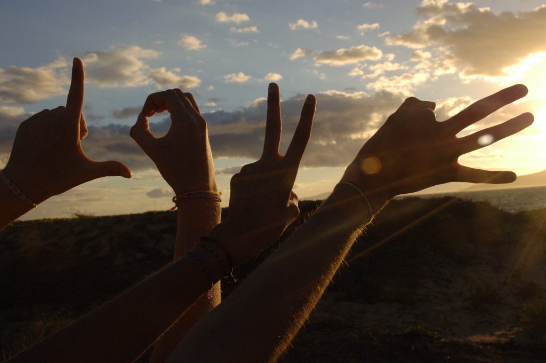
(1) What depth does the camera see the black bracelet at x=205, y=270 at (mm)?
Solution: approx. 695 millimeters
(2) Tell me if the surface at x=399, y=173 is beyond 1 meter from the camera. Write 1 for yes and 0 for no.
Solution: 0
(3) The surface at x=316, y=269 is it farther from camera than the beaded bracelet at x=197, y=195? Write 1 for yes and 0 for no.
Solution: 0
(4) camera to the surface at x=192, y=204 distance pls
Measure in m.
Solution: approx. 0.862 meters
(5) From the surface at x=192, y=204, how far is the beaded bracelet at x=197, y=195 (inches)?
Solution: approx. 0.5 inches
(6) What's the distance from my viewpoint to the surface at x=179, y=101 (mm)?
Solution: approx. 873 millimeters
